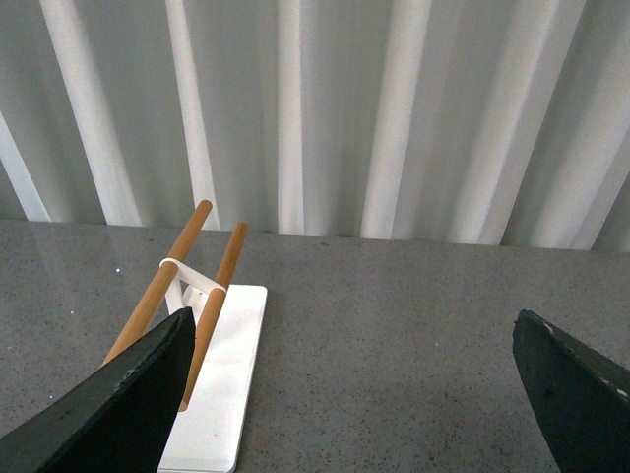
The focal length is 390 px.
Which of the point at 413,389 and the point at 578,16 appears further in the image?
the point at 578,16

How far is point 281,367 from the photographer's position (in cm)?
43.1

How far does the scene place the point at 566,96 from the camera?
0.569 metres

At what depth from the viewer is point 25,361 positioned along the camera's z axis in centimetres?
42.6

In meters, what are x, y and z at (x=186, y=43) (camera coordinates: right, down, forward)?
(-0.164, -0.255, 0.501)

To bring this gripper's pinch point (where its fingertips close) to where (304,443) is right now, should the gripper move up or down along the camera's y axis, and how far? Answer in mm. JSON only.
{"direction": "down", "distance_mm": 162}

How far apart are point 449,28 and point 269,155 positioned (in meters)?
0.317

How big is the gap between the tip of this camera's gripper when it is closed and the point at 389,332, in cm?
40.0

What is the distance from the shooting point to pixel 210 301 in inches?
13.65

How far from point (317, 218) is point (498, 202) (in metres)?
0.295

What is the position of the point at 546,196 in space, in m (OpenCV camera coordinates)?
(0.390, -0.077, 0.653)

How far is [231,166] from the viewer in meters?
0.627

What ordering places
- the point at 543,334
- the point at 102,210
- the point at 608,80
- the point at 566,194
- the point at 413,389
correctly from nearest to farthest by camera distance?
the point at 543,334 < the point at 413,389 < the point at 608,80 < the point at 566,194 < the point at 102,210

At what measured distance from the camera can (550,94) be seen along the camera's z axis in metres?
0.538

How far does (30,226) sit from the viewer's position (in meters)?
0.672

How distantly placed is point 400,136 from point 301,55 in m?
0.179

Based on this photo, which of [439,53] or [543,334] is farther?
[439,53]

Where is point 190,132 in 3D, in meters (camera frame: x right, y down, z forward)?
(-0.184, -0.163, 0.581)

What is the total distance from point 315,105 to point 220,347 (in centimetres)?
34.9

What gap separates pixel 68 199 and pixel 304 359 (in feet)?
1.760

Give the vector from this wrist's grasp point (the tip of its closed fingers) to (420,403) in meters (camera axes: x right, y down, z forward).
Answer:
(0.100, 0.142, 0.296)

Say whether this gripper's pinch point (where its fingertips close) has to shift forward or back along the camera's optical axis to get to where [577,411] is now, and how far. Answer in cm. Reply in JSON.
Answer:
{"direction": "back", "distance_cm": 2.3}

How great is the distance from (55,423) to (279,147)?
22.82 inches

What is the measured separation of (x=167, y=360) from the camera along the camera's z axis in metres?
0.084

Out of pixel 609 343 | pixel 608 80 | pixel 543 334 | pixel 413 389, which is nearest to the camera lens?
pixel 543 334

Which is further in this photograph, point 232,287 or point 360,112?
point 360,112

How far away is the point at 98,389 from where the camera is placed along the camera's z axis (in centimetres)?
6.9
